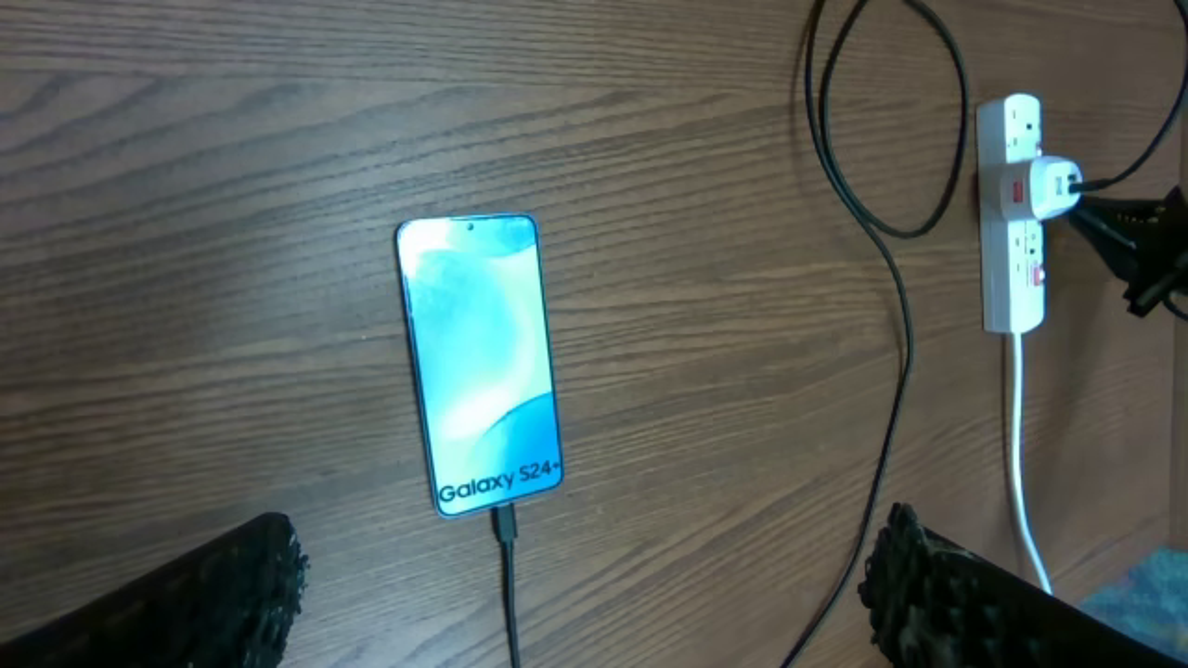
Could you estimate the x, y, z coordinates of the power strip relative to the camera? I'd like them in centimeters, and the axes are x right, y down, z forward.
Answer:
(36.7, -5.1, 52.6)
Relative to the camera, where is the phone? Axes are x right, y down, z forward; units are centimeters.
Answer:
(-6.6, -4.0, 31.6)
